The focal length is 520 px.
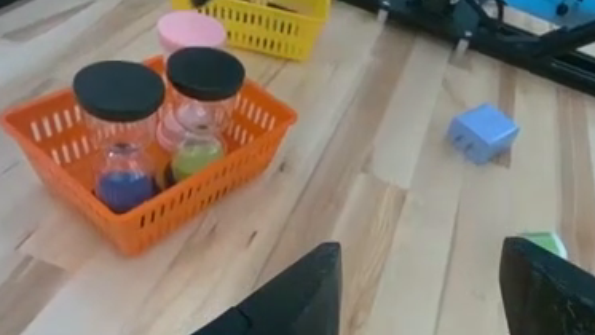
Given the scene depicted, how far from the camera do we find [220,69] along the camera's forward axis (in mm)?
330

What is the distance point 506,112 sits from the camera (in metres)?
0.543

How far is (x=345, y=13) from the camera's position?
25.10 inches

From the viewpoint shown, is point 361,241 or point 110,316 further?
point 361,241

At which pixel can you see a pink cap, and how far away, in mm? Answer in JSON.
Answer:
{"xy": [193, 32], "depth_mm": 355}

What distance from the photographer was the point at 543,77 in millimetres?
618

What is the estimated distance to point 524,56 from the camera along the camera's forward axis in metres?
0.617

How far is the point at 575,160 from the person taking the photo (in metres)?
0.499

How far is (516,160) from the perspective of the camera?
482 millimetres

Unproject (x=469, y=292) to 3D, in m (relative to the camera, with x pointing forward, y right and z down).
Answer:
(0.359, 0.125, 0.091)

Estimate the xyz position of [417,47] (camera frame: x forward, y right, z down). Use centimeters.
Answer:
(61.1, 14.5, -14.5)

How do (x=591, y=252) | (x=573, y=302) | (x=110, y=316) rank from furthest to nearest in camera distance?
(x=591, y=252), (x=110, y=316), (x=573, y=302)

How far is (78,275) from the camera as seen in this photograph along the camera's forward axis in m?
0.329

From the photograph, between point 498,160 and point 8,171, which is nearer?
point 8,171

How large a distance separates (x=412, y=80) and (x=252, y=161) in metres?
0.252

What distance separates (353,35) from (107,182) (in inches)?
14.22

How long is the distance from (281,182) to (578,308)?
34.6 centimetres

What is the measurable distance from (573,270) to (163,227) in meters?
0.292
